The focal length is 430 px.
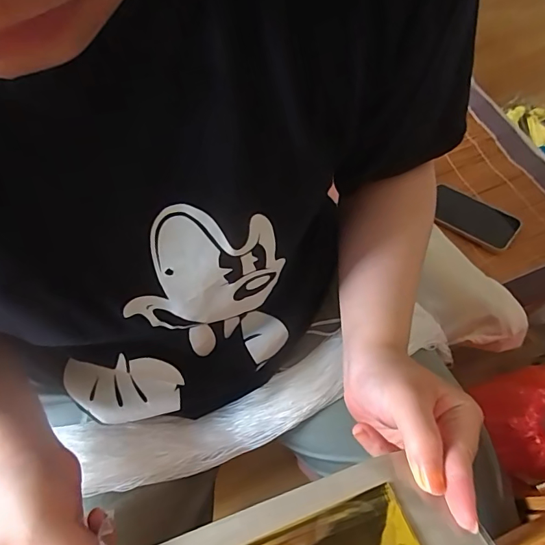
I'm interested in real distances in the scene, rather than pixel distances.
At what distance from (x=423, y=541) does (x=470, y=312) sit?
1.359 feet

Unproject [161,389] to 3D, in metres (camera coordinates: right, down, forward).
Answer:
(-0.104, 0.110, 0.403)

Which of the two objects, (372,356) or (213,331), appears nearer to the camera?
(372,356)

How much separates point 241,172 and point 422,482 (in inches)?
7.96

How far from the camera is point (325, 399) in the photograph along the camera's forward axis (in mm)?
439

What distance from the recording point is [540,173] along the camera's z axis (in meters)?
0.745

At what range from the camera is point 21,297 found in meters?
0.261

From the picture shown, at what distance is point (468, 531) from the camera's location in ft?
0.714

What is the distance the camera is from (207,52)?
0.205m

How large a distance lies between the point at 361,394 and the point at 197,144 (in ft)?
0.648

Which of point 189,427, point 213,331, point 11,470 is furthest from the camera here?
point 189,427

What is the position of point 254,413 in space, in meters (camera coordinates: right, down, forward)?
(-0.019, 0.148, 0.450)

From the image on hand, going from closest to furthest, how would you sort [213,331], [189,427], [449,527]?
[449,527] < [213,331] < [189,427]

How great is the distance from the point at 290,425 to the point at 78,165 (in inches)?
13.05

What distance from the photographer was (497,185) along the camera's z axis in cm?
73.8

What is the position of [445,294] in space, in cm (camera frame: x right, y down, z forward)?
(23.7, 3.0, 59.6)

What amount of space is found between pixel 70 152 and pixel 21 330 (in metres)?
0.149

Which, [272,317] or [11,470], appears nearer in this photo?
[11,470]

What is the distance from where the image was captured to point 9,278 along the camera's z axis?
24.8 centimetres

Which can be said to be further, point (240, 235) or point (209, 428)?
point (209, 428)

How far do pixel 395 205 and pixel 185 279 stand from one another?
0.207 metres

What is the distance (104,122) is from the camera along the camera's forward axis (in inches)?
8.65

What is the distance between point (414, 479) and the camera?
0.246 meters
